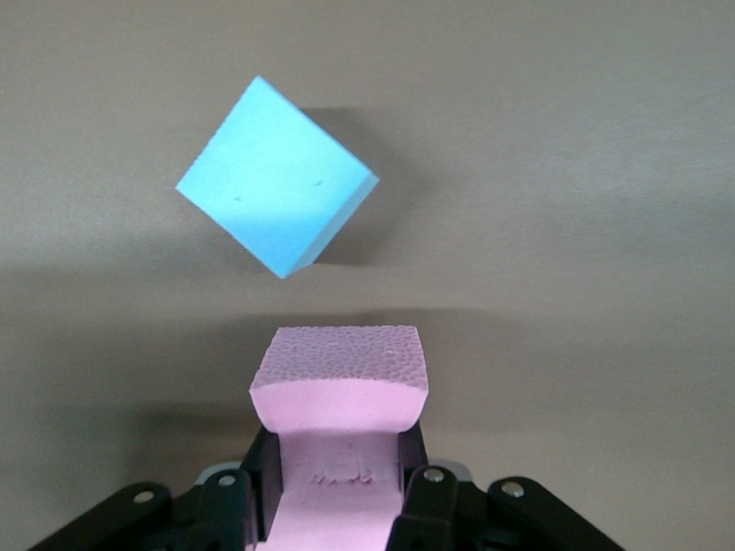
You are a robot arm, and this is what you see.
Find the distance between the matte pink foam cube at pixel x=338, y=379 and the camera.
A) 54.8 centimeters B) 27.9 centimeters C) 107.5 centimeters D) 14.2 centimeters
D
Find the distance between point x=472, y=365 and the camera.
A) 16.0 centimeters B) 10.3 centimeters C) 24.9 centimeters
C
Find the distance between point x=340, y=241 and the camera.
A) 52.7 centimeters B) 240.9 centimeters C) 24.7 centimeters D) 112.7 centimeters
C
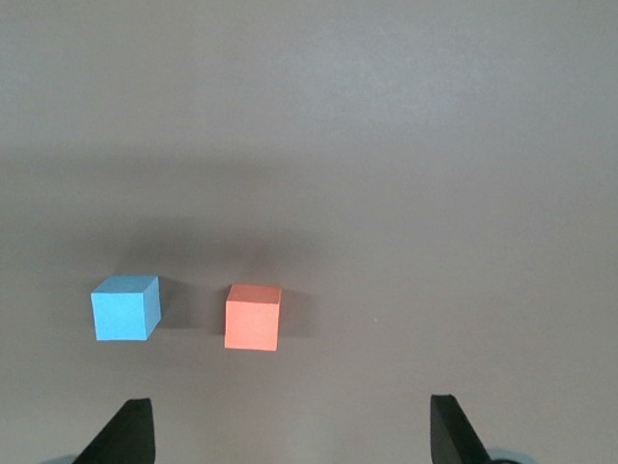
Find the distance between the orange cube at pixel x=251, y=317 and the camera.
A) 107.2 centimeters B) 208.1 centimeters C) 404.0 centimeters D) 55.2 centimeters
D
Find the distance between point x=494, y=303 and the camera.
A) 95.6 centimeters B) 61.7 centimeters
B
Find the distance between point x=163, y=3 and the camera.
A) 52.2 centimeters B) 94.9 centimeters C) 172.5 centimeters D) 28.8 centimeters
A
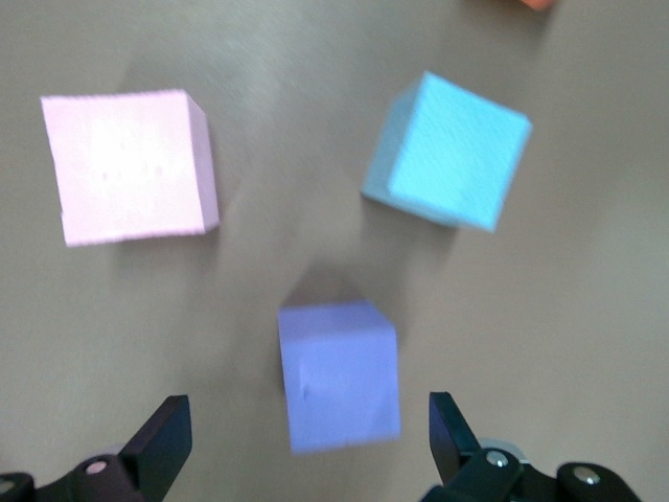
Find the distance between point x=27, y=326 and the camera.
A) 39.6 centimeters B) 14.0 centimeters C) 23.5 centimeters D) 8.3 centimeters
C
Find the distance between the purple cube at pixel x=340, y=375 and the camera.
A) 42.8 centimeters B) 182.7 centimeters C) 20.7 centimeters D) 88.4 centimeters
C
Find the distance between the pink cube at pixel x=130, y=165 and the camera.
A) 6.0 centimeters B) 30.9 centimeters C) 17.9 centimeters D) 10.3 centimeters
C
